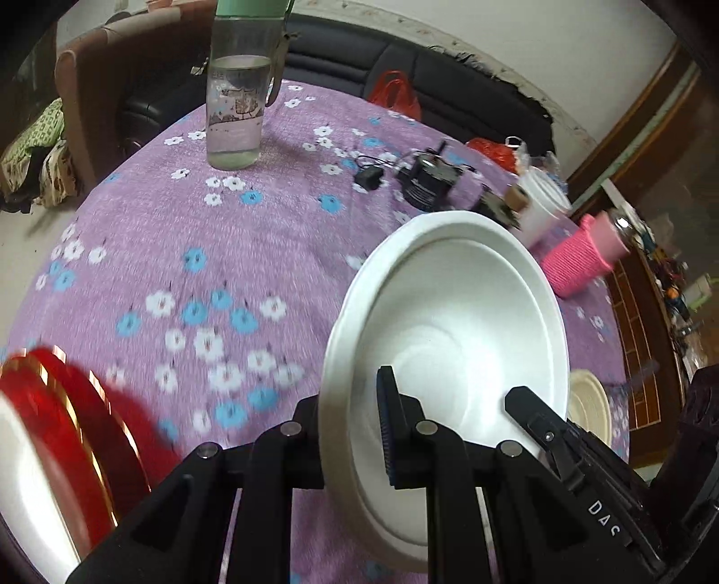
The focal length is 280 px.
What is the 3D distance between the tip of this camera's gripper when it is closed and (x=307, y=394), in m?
0.076

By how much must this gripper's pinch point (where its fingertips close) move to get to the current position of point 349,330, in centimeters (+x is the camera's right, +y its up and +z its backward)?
(-0.3, 2.6, 4.3)

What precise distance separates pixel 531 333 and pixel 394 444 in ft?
0.373

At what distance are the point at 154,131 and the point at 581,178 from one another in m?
2.116

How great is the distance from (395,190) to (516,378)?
26.7 centimetres

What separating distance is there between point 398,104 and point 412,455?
884 mm

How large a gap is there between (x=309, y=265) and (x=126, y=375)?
0.597ft

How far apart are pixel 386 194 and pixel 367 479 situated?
30.4 cm

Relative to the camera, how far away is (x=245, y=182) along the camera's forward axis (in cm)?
26.3

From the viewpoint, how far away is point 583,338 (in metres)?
0.334

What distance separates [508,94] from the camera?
0.927 metres

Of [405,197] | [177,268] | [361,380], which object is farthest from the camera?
[405,197]

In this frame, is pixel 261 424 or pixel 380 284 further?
pixel 261 424

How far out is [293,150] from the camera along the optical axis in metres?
0.311

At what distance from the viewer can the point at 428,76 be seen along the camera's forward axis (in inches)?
36.04

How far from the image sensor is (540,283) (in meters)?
0.128

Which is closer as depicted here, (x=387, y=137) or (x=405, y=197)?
(x=405, y=197)

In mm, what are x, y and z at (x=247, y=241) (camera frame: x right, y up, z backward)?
(-100, 55, -230)

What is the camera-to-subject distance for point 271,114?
336 millimetres

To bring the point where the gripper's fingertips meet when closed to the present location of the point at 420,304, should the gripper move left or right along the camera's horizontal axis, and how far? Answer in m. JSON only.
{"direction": "right", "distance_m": 0.031}

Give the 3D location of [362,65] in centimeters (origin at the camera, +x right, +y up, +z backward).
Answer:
(1.4, 106.3, -89.7)

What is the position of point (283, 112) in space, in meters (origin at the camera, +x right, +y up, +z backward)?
(-0.119, 0.300, -0.347)

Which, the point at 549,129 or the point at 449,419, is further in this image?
the point at 549,129

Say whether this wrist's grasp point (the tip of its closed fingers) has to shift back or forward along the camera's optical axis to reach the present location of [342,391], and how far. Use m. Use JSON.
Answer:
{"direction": "back", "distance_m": 0.049}

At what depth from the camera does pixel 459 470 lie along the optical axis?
2.34 inches

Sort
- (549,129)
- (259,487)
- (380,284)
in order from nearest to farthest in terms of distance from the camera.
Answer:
(259,487) < (380,284) < (549,129)

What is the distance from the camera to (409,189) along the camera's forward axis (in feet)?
1.047
